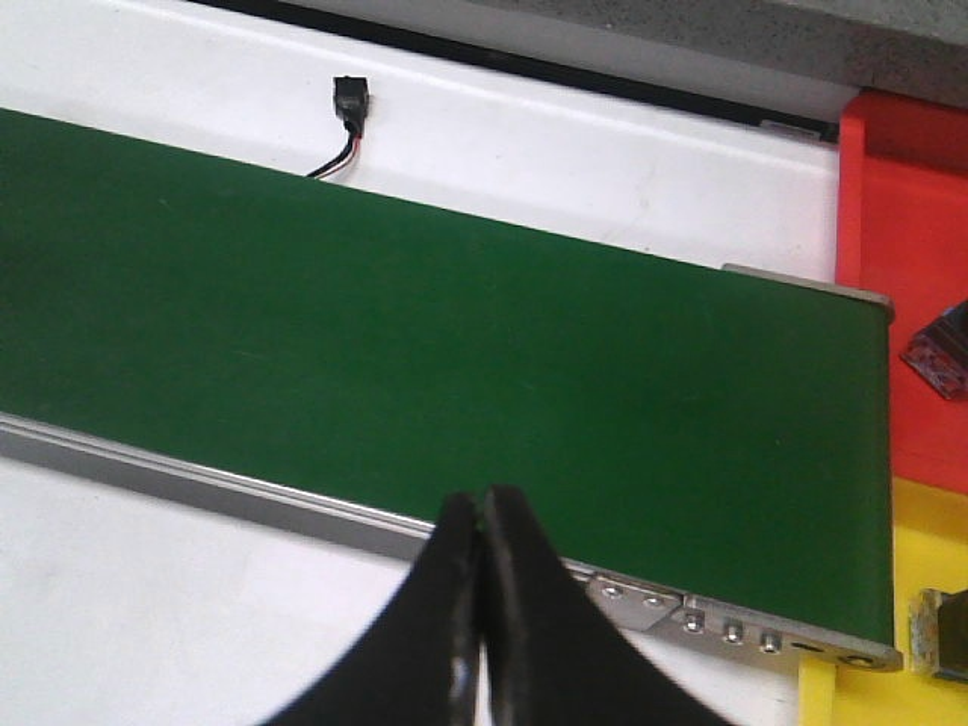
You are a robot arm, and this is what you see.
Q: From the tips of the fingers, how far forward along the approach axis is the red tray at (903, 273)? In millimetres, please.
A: 322 mm.
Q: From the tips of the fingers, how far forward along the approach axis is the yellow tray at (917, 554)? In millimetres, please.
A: 200 mm.
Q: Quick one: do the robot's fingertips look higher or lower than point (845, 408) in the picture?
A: Lower.
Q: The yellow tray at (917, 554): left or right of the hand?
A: Right.
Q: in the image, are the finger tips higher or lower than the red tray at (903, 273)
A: Lower.
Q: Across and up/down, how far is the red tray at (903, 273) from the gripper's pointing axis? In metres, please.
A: 0.238 m to the right, then 0.041 m down.
